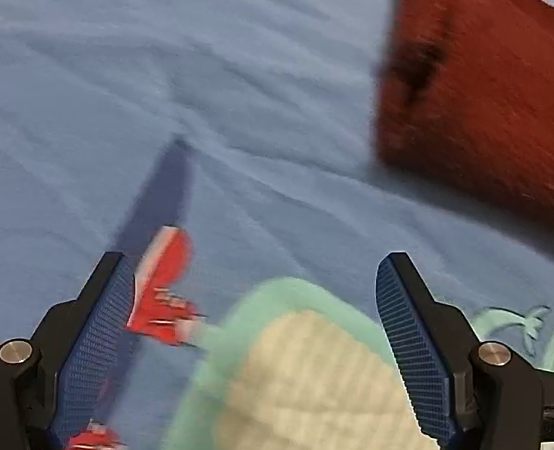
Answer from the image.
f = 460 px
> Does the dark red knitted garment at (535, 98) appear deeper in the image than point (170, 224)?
Yes.
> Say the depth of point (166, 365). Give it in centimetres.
17.3 centimetres.
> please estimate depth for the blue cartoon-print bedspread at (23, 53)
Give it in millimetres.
209 millimetres.
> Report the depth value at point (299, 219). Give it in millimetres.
216 millimetres.
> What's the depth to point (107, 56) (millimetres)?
223 millimetres.
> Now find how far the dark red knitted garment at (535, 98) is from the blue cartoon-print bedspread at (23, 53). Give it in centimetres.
30.1 centimetres.
